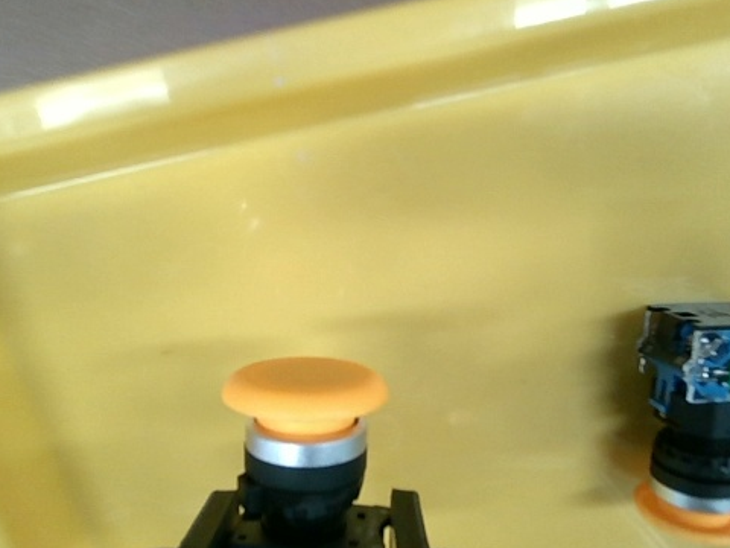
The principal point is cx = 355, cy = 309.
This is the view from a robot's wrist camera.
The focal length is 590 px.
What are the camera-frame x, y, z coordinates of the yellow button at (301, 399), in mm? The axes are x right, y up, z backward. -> (-12, -19, -127)
